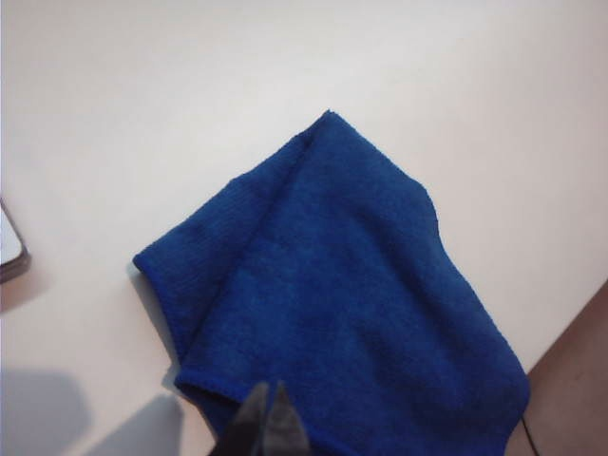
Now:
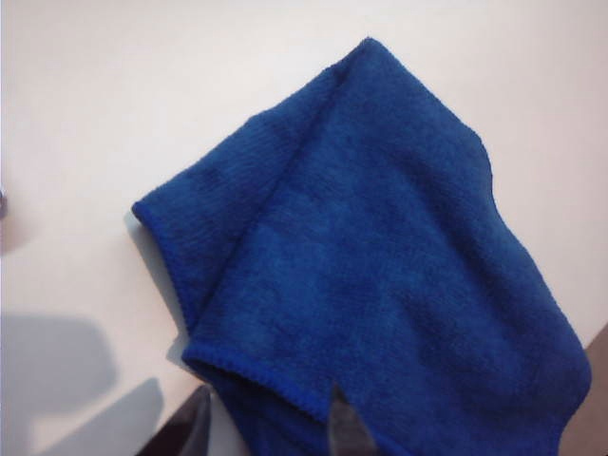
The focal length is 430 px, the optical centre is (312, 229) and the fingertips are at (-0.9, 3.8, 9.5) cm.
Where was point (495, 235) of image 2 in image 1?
[436, 271]
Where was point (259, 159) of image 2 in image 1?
[239, 214]
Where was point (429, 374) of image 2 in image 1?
[384, 392]
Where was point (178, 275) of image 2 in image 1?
[170, 314]
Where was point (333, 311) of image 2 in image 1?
[301, 340]
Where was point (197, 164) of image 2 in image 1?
[186, 221]
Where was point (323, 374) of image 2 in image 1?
[291, 392]
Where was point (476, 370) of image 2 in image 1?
[424, 388]
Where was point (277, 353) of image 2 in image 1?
[253, 377]
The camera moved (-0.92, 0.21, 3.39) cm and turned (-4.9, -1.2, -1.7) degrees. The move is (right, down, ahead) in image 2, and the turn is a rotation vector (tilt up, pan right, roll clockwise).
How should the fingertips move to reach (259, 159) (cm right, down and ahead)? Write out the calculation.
Match in image 1: (239, 214)
Lens distortion: small
With the camera's turn undone = (239, 214) rotated by (4.9, 1.2, 1.7) degrees = (249, 175)
Parallax in y = 175 - 159 = 16 px
Pixels from centre = 175 - 229 = -54 px
Depth = (focal length * move down - pixels from centre * move ahead) / parallax = (430 * 0.21 - (-54) * 3.39) / 16 = (90.3 - (-183.06)) / 16 = 273.36 / 16 = 17.1 cm
Right of the camera = (x - centre x) * depth / focal length = (259 - 312) * 17.1 / 430 = -2.1 cm
Down from the camera = (y - centre y) * depth / focal length = (159 - 229) * 17.1 / 430 = -2.8 cm
Offset = (right, down, depth) - fingertips = (-2.1, -2.8, 17.1) - (-0.9, 3.8, 9.5) = (-1.2, -6.6, 7.6) cm
Between the fingers? no
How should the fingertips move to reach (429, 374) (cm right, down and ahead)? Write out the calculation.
Match in image 1: (384, 392)
Lens distortion: small
With the camera's turn undone = (384, 392) rotated by (4.9, 1.2, 1.7) degrees = (387, 354)
Parallax in x = 387 - 429 = -42 px
Pixels from centre = 387 - 312 = 75 px
Depth = (focal length * move right - pixels from centre * move ahead) / parallax = (430 * (-0.92) - 75 * 3.39) / (-42) = (-395.6 - 254.25) / (-42) = -649.85 / (-42) = 15.5 cm
Right of the camera = (x - centre x) * depth / focal length = (429 - 312) * 15.5 / 430 = 4.2 cm
Down from the camera = (y - centre y) * depth / focal length = (374 - 229) * 15.5 / 430 = 5.2 cm
Offset = (right, down, depth) - fingertips = (4.2, 5.2, 15.5) - (-0.9, 3.8, 9.5) = (5.1, 1.4, 6.0) cm
Between the fingers? no
